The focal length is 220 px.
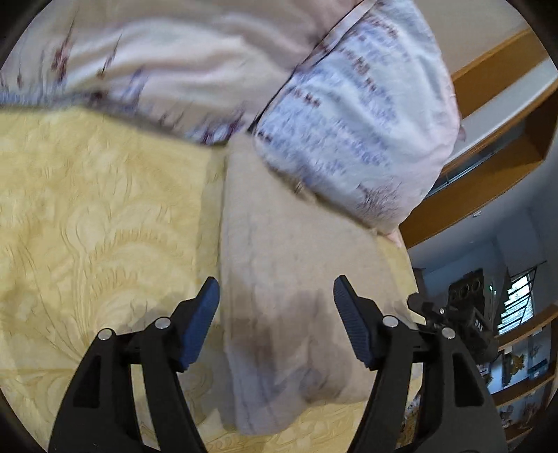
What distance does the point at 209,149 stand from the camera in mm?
211

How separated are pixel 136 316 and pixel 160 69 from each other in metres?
0.187

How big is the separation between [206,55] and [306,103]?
11.7 centimetres

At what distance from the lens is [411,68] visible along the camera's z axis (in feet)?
0.622

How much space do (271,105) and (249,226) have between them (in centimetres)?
14.1

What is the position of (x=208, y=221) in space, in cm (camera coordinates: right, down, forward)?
(-5.9, -0.5, 17.5)

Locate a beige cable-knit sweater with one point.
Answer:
[296, 289]

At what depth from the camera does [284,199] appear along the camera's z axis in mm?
228

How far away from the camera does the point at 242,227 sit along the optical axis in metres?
0.169

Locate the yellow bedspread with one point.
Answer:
(87,216)

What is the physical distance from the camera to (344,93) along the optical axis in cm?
19.7

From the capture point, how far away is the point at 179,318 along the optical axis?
76mm

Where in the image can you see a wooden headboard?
[501,71]

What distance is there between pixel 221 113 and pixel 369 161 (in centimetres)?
19.1

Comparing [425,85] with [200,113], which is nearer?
[200,113]

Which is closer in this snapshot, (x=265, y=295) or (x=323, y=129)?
(x=265, y=295)

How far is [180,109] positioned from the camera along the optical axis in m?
0.157

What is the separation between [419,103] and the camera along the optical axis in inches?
8.73

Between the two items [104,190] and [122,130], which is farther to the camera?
[122,130]

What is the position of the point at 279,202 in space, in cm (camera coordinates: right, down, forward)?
(0.1, -2.5, 21.9)
